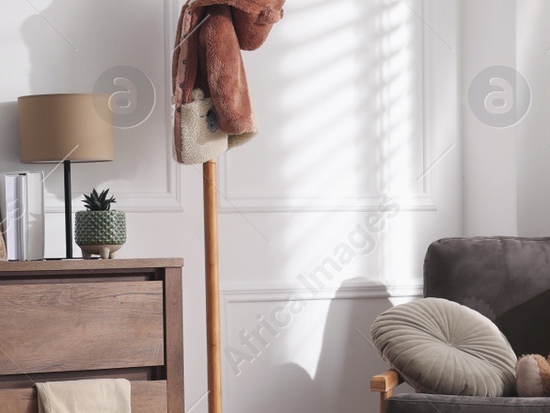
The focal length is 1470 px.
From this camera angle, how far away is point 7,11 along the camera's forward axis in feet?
13.5

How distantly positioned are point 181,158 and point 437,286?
3.17 feet

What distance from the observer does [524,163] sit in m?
4.97

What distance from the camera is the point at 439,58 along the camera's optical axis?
5.03 metres

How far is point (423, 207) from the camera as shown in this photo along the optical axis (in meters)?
4.98

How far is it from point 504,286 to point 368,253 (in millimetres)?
537

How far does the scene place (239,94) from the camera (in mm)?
4132

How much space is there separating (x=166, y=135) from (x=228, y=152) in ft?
0.74

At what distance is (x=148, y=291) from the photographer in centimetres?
385

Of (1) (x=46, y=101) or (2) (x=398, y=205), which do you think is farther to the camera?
(2) (x=398, y=205)

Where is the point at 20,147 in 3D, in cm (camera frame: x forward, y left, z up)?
(402, 69, 16)

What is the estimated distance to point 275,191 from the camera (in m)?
4.63

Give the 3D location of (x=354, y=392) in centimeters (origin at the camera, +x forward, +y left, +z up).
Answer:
(479, -26, -61)

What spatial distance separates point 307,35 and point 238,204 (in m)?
0.60

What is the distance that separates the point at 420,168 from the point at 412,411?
127 centimetres

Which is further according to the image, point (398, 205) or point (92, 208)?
point (398, 205)

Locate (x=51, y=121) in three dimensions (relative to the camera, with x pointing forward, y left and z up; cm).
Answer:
(391, 59, 22)

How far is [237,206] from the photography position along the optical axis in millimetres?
4550

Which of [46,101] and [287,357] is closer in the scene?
[46,101]

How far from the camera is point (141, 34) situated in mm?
4365

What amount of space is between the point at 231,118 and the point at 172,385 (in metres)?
0.77
